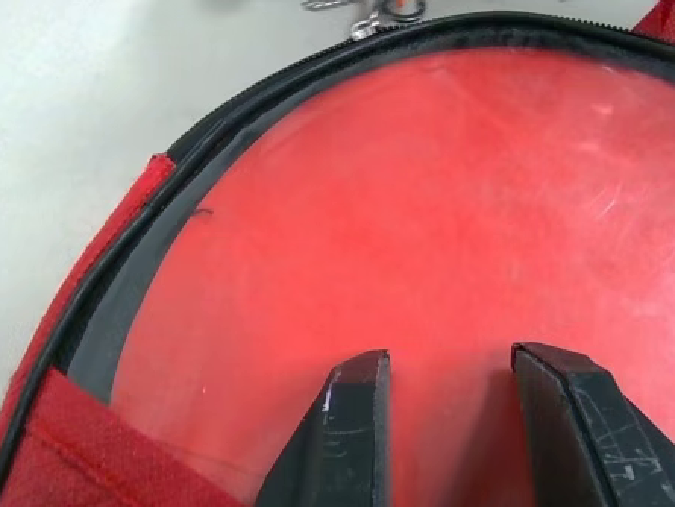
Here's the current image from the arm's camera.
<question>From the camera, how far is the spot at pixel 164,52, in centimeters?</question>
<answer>I'd say 17.0 centimeters.</answer>
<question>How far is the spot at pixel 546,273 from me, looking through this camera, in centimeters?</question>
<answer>Looks like 11.3 centimeters.</answer>
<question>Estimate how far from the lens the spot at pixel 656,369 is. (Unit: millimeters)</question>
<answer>Roughly 101 millimeters.</answer>
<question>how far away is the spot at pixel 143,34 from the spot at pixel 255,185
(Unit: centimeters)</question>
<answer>Just about 7.6 centimeters.</answer>
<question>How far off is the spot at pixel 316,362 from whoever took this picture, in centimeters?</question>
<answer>Its depth is about 10.7 centimeters.</answer>
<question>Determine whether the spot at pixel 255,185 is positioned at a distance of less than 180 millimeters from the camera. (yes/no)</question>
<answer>Yes</answer>
